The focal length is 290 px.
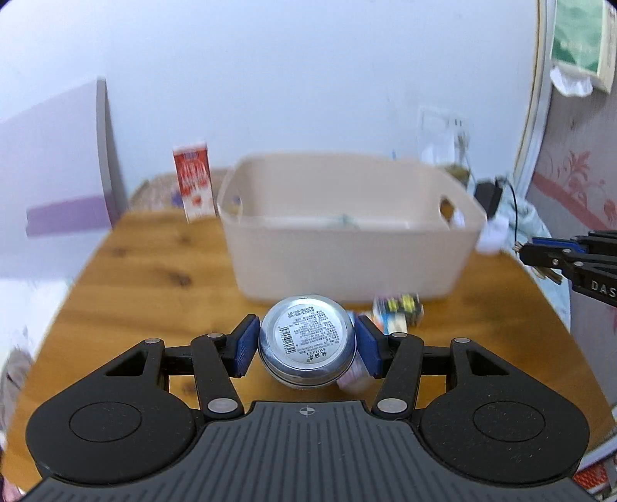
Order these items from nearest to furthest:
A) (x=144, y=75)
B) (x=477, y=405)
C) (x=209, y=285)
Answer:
(x=477, y=405) < (x=209, y=285) < (x=144, y=75)

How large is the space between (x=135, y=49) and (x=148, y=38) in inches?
1.55

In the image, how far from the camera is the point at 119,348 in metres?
0.261

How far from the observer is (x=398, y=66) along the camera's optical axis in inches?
21.54

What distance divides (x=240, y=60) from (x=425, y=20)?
451 mm

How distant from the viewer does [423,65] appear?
0.546 m

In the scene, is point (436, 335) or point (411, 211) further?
point (411, 211)

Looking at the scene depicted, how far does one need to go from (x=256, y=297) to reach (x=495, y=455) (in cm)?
29.3

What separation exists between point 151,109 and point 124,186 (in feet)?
0.756

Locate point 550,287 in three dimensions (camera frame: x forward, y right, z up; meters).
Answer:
(0.529, 0.607, -0.082)

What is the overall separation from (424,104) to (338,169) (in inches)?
15.65

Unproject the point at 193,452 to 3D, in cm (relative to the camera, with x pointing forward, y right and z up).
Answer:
(4.4, -2.3, -3.9)

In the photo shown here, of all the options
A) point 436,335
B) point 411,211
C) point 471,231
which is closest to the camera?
point 471,231

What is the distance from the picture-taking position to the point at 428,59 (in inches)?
21.06

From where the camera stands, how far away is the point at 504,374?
67 millimetres

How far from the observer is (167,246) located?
41.2cm

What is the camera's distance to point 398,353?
88 mm

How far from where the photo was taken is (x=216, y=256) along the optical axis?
398mm

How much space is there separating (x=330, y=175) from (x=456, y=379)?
15.23 inches

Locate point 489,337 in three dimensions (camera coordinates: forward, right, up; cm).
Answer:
(28.8, 21.9, -10.0)

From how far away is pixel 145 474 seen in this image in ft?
0.115

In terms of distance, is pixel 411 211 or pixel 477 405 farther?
pixel 411 211

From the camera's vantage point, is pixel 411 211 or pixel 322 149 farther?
pixel 322 149
